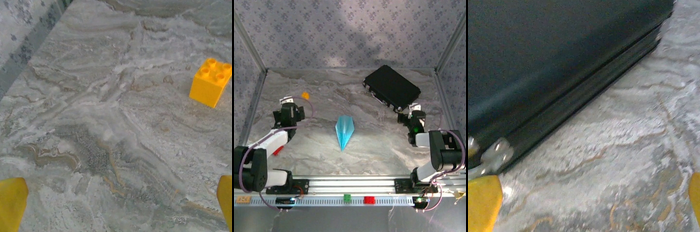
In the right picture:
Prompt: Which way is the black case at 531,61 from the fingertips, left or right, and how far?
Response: left 3 cm

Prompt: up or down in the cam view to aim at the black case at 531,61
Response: up

